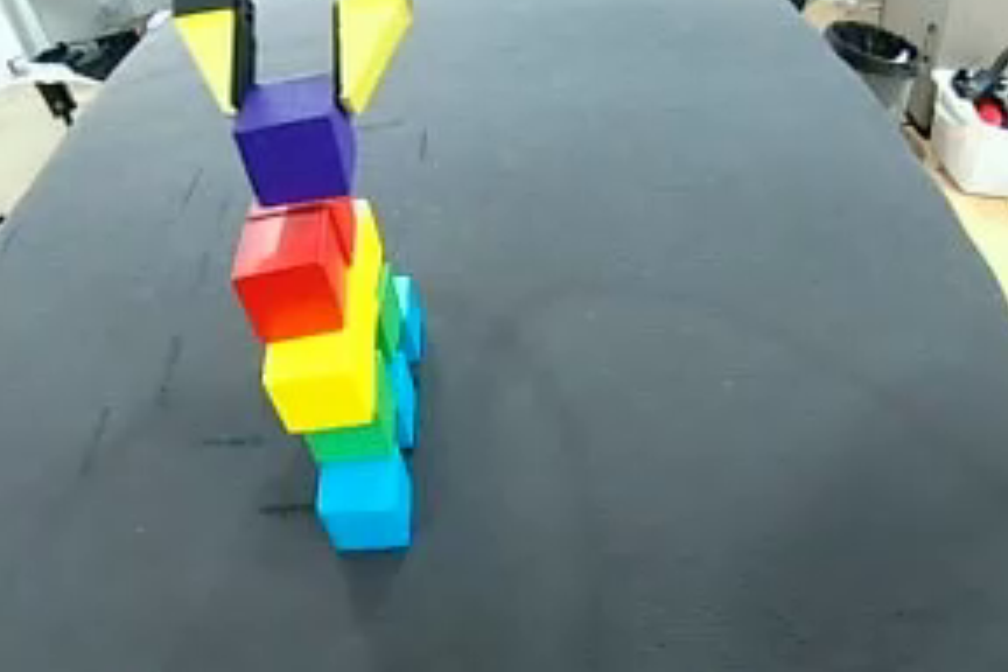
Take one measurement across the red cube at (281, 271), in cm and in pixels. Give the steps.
True size: about 3.5 cm
Edge pixels: (232, 271), (344, 271)
Size in the image = 344 - 232 = 112 px
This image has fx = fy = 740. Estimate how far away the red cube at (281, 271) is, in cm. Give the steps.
Distance = focal length * true size / size in the image = 740 * 3.5 / 112 = 23.1 cm
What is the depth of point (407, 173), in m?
0.44
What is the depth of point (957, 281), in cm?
32.5
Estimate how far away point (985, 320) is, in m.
0.31
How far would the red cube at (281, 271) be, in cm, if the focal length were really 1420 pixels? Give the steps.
Distance = focal length * true size / size in the image = 1420 * 3.5 / 112 = 44.4 cm
